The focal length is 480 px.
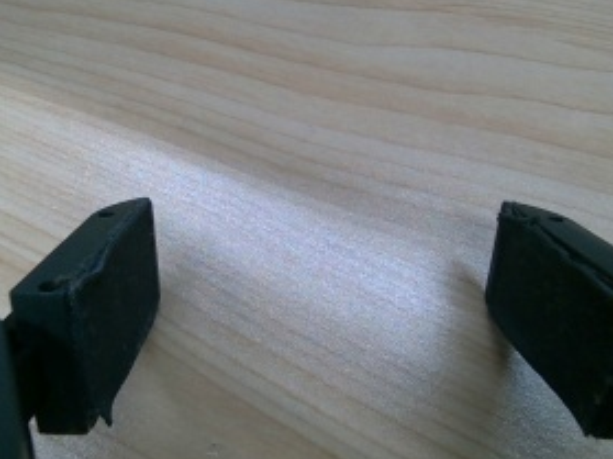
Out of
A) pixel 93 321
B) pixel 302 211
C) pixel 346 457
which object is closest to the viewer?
pixel 93 321

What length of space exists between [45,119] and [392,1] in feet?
0.356

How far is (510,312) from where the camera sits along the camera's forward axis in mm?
87

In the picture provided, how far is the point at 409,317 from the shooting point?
0.104m

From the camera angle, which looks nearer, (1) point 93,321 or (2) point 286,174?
(1) point 93,321

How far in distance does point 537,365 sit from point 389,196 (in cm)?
5.1

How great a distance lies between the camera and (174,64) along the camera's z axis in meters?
0.133

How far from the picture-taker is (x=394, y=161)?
12.2 centimetres

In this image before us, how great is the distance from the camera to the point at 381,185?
0.119m

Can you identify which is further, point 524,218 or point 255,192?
point 255,192

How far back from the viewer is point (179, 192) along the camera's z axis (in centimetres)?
11.5

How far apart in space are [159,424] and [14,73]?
10.5cm

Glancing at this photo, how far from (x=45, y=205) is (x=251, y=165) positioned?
0.051 metres

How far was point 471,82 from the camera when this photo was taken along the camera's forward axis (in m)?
0.135

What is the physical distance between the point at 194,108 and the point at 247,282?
0.170ft

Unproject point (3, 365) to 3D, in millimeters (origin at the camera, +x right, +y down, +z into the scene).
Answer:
(-35, 16, 53)

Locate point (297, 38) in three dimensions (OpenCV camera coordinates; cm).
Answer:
(-0.3, -5.7, 14.0)

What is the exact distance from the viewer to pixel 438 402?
0.318ft

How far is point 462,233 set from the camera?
114 millimetres

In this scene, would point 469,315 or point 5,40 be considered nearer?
point 469,315

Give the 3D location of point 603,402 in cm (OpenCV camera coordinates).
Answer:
(4.1, 2.4, 6.8)

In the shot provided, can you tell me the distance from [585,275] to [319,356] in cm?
5.1

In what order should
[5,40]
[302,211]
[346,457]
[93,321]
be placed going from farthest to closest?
[5,40], [302,211], [346,457], [93,321]
